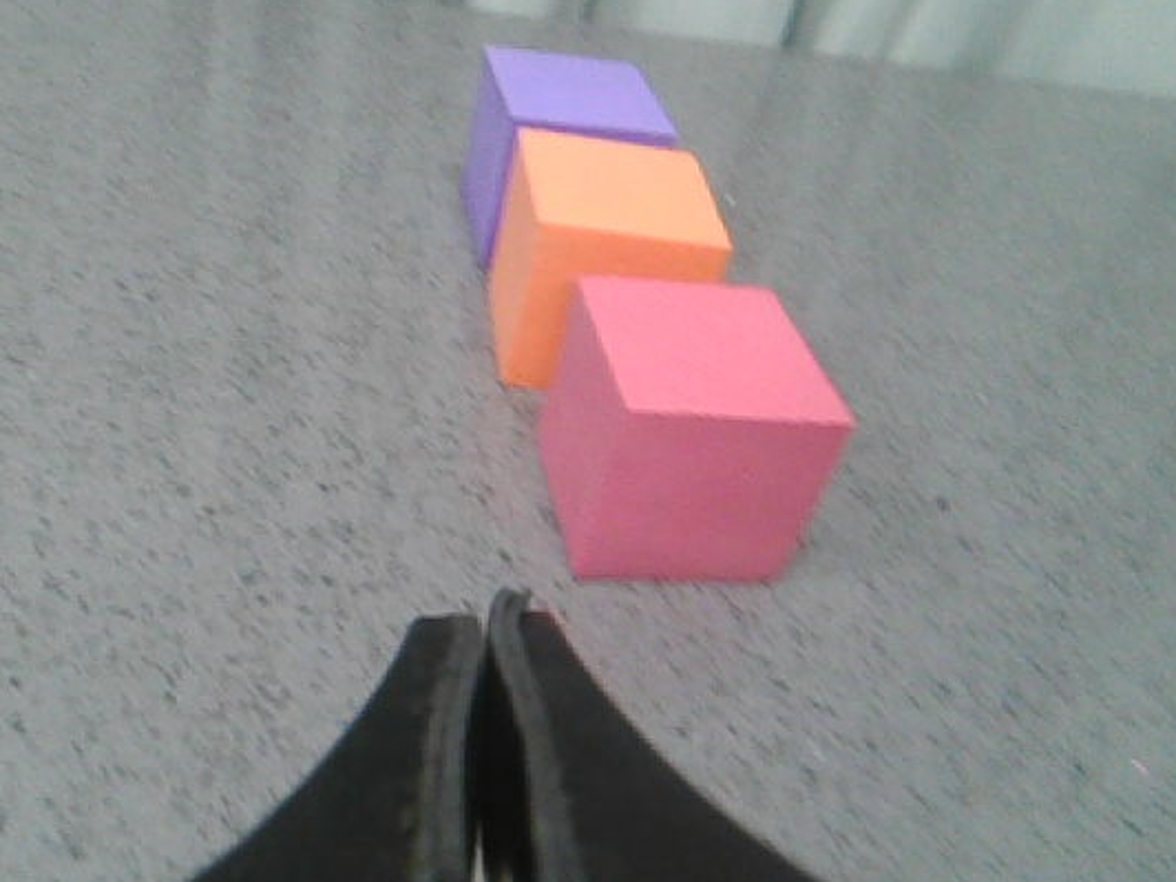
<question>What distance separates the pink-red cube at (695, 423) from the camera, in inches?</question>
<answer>10.3 inches.</answer>
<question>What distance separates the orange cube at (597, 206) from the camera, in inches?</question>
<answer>12.8 inches.</answer>
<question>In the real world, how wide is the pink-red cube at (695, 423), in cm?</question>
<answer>8.8 centimetres.</answer>
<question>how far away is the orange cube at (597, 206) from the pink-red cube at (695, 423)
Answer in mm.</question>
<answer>94 millimetres.</answer>
